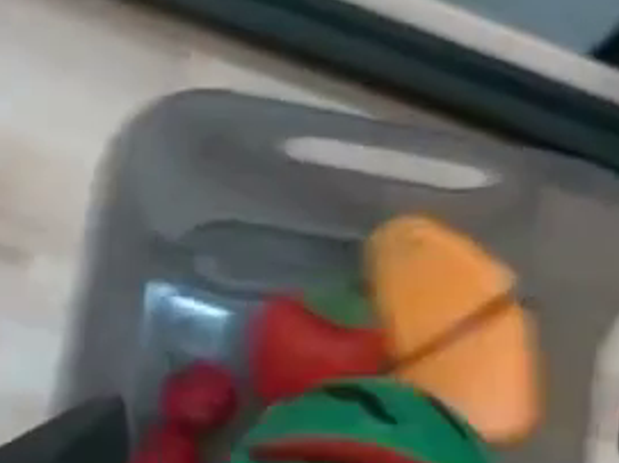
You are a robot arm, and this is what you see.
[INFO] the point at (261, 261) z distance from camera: 0.255 m.
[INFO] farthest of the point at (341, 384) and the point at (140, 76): The point at (140, 76).
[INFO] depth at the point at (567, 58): 0.279 m.
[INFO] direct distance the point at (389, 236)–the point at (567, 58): 0.110 m.
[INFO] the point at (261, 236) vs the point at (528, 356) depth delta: 0.038 m.
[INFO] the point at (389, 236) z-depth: 0.227 m.
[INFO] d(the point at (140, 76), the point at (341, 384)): 0.146 m.
